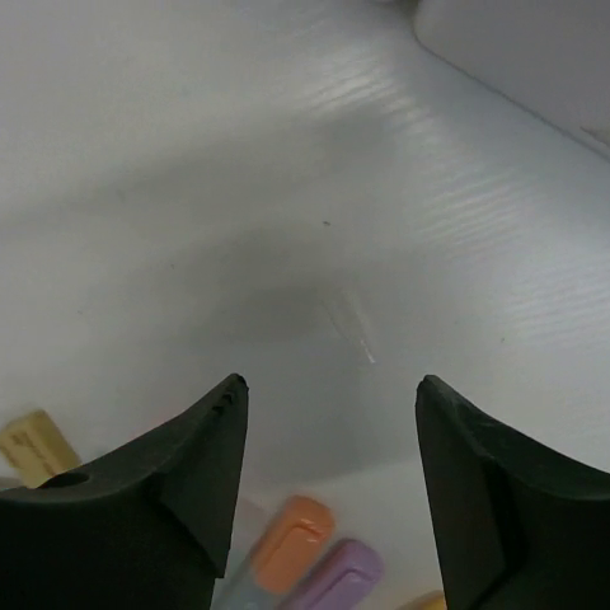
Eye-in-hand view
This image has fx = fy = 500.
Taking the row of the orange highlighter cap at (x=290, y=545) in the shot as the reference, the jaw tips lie above it.
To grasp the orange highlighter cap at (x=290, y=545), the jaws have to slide left.
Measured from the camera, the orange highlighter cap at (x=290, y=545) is 9 in away.
